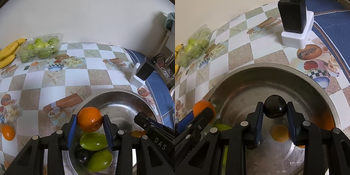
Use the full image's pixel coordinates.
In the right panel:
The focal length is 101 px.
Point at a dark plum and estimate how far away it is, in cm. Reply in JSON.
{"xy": [274, 108], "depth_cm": 10.9}
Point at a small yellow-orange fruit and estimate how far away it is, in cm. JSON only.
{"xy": [280, 133], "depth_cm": 12.1}
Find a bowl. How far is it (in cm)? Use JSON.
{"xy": [268, 67], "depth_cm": 15.4}
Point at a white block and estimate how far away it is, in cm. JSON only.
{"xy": [296, 39], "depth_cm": 17.3}
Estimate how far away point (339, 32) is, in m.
0.18
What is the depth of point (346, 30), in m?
0.18
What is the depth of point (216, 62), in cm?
23.8
